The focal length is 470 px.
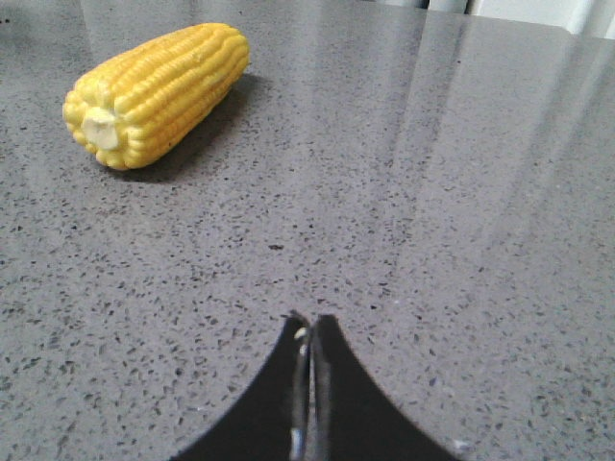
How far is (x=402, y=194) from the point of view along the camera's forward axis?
0.824ft

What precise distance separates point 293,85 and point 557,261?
223 millimetres

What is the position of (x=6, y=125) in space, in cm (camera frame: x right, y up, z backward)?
(-17.0, 5.3, -26.4)

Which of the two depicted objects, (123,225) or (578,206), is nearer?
(123,225)

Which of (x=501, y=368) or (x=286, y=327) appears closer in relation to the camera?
(x=286, y=327)

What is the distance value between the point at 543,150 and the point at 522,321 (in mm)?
167

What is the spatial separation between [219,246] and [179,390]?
6.9cm

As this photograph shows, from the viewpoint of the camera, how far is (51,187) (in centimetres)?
22.3

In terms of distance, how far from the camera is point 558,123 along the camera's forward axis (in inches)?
13.83

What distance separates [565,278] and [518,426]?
0.087 m

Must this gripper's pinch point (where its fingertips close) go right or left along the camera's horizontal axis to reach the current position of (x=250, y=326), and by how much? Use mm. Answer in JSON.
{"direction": "left", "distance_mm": 23}

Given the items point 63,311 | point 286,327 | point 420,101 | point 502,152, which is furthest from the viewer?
point 420,101

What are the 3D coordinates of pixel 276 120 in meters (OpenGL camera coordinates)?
(-0.023, 0.065, -0.305)

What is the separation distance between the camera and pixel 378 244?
8.49 inches

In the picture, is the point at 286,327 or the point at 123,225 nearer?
the point at 286,327

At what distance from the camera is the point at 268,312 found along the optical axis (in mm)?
176

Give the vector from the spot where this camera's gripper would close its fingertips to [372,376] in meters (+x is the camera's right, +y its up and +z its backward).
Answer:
(0.020, -0.021, -0.042)

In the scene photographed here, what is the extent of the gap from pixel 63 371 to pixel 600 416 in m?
0.174

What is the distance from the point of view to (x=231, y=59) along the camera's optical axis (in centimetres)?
29.7

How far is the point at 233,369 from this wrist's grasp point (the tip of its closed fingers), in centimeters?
5.0

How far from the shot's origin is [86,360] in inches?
6.00

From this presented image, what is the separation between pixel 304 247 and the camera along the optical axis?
8.20 inches

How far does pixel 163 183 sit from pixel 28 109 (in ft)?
0.380

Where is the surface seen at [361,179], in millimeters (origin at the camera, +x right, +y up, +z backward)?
(28, 23, -259)

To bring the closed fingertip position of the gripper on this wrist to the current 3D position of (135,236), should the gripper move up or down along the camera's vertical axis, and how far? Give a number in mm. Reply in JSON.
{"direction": "up", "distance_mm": 25}

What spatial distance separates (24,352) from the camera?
152mm

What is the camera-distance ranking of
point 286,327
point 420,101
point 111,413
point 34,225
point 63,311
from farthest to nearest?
1. point 420,101
2. point 34,225
3. point 63,311
4. point 111,413
5. point 286,327
